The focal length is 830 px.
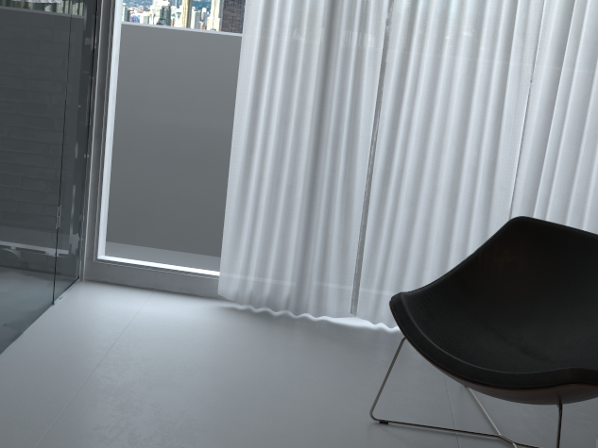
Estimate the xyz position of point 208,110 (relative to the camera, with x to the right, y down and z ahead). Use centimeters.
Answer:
(-41, -51, 374)

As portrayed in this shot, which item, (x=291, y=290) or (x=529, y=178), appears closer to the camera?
(x=529, y=178)

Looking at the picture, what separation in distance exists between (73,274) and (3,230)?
0.91 metres

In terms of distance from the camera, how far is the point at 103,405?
2.82m

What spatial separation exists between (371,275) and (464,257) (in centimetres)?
40

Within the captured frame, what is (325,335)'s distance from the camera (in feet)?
12.0

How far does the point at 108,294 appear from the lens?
379cm

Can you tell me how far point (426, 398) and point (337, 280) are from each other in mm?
746

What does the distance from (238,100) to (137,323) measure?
3.42 ft

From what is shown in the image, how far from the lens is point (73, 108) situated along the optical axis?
3.47m

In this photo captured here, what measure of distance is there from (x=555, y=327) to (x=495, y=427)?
40cm

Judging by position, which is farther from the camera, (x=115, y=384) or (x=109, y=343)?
(x=109, y=343)

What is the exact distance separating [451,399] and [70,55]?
6.59ft

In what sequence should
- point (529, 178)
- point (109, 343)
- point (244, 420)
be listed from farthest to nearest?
point (529, 178) > point (109, 343) > point (244, 420)

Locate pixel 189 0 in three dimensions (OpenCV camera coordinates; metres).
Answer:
(-0.49, -1.00, 3.62)

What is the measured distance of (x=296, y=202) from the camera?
146 inches

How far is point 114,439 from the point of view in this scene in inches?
103

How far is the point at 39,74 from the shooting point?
3025 millimetres

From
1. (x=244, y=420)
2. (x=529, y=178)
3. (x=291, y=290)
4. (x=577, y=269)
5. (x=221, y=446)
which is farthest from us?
(x=291, y=290)

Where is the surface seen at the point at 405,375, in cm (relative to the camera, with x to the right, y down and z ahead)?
(41, 59, 335)

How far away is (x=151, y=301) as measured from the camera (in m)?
3.77

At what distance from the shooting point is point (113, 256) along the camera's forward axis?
13.0 feet

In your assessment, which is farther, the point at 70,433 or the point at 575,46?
the point at 575,46
